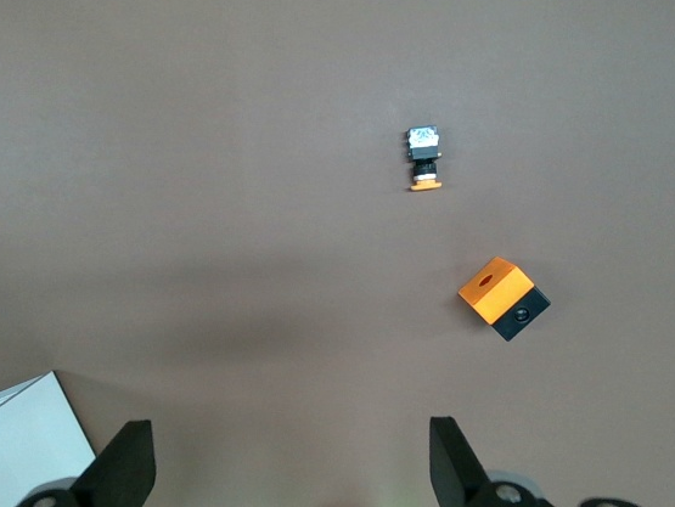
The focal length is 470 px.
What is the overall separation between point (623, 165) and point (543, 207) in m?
0.112

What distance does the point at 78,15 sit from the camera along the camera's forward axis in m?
0.581

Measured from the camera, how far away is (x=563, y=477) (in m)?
0.685

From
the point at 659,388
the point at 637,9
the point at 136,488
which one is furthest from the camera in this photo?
the point at 659,388

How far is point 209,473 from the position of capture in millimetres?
684

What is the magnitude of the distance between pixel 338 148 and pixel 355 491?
0.494 m

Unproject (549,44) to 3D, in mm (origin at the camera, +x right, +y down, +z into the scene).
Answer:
(262, -259, 588)

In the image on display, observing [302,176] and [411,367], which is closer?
[302,176]

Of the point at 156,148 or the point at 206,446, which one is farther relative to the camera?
the point at 206,446

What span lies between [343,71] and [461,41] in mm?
150

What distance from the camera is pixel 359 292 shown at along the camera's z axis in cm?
64.0

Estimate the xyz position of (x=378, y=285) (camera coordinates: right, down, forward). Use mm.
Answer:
(55, 43, 639)

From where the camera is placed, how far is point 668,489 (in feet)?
2.252

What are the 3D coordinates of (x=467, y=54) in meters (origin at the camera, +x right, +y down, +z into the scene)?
(0.162, -0.249, 0.591)

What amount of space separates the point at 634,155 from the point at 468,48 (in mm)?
253

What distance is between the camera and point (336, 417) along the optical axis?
670 millimetres

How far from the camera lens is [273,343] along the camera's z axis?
652 millimetres

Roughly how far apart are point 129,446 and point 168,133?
543mm

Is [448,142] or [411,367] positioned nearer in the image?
[448,142]

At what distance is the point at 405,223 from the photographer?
625 mm

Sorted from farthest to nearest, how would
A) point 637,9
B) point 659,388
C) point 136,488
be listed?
1. point 659,388
2. point 637,9
3. point 136,488

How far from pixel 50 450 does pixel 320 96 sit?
576 mm

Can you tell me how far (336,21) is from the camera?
1.915ft
